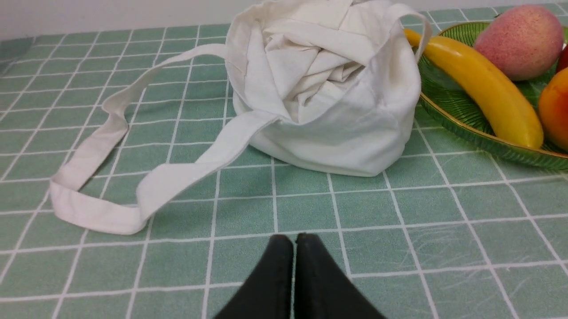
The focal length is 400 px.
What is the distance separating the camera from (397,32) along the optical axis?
1.147 ft

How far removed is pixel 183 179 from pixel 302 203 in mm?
99

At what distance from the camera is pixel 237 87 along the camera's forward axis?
0.35m

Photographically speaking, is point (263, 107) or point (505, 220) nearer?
point (505, 220)

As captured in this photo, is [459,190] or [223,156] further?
[459,190]

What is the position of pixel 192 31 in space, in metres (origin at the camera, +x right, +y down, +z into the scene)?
(-0.134, -0.190, 0.575)

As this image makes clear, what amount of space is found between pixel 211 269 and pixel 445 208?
182mm

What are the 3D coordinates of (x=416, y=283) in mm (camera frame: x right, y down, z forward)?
(86, 78, 264)

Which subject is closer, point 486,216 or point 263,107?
point 486,216

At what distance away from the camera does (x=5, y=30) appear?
0.57 metres

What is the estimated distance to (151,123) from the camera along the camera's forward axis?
0.41 m

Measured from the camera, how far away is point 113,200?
32.9 cm

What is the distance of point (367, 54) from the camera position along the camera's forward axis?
406 millimetres

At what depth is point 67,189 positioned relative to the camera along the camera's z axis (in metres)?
0.33

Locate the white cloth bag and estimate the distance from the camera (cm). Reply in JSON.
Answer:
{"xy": [328, 88], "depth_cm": 43.4}

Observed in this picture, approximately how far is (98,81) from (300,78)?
246mm

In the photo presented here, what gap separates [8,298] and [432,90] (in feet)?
1.35

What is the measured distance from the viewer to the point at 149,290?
0.27m
